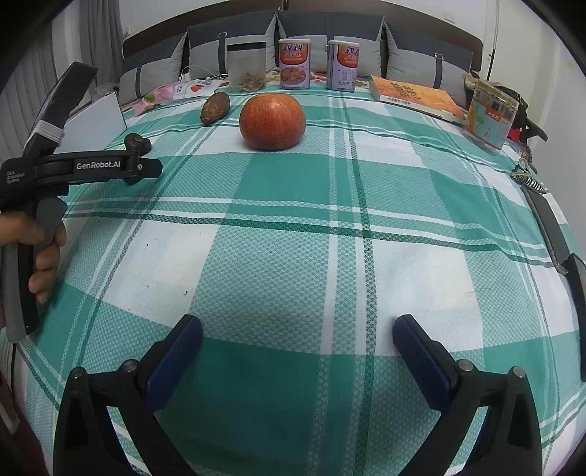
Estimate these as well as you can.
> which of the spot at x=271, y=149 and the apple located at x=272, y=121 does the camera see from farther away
the spot at x=271, y=149
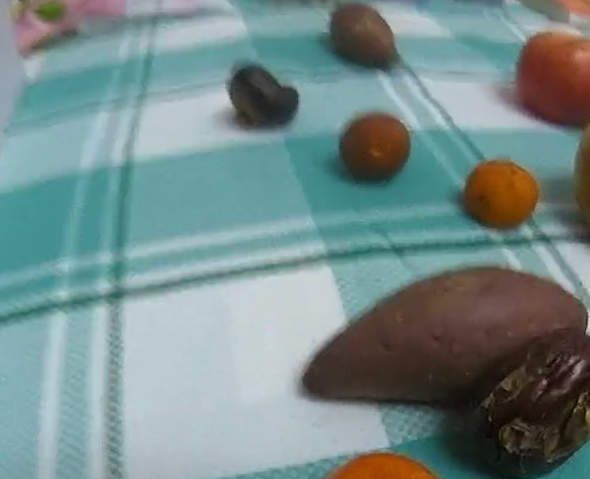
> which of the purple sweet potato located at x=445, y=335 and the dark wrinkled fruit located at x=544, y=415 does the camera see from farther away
the purple sweet potato
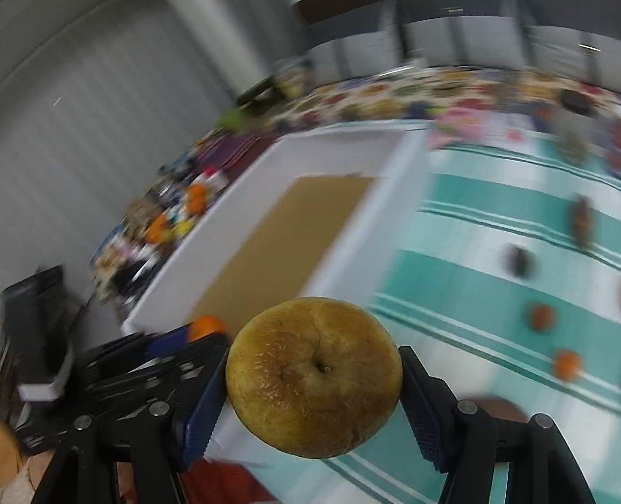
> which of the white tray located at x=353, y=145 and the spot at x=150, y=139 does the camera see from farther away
the spot at x=150, y=139
